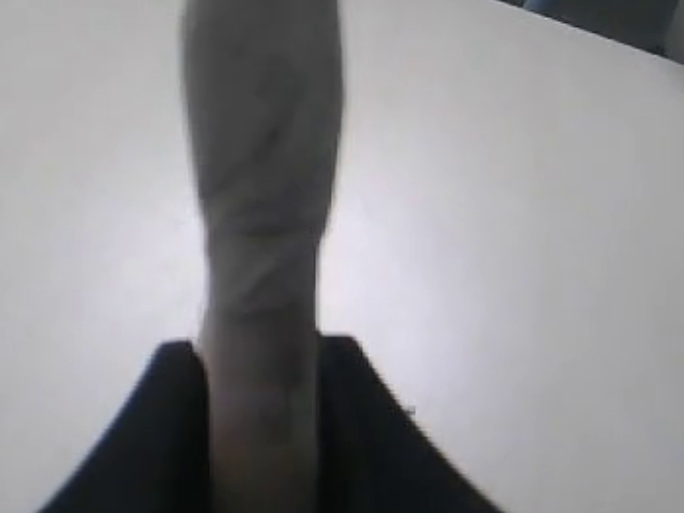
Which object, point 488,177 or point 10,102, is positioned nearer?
point 10,102

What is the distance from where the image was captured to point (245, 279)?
97 millimetres

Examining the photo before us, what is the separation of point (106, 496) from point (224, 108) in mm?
37

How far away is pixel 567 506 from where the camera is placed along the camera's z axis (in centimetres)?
42.8

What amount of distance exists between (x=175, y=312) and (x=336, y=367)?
332 mm

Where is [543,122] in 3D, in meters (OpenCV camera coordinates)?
(0.143, -0.096, 0.700)

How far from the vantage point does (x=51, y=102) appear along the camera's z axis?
522 millimetres

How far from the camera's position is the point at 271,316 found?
98 mm

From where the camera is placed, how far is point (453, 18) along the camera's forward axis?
0.799 metres

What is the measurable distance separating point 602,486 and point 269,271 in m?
0.378

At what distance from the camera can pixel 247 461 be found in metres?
0.099

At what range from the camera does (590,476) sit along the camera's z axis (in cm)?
44.6

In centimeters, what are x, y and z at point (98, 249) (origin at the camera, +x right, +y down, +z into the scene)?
(-11.4, -0.3, 44.6)

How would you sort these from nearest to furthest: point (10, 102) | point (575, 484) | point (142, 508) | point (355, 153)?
1. point (142, 508)
2. point (575, 484)
3. point (10, 102)
4. point (355, 153)

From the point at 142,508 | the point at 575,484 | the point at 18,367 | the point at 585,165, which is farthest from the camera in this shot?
the point at 585,165

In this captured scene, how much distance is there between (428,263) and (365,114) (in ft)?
0.470

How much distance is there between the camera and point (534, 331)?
1.673ft

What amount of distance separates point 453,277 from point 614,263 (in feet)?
0.388

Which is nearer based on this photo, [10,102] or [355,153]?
[10,102]

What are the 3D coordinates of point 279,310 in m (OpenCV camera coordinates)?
(-0.006, 0.005, 0.098)

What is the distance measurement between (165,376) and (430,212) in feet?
1.521

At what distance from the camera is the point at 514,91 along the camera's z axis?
2.379ft

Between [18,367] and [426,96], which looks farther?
[426,96]
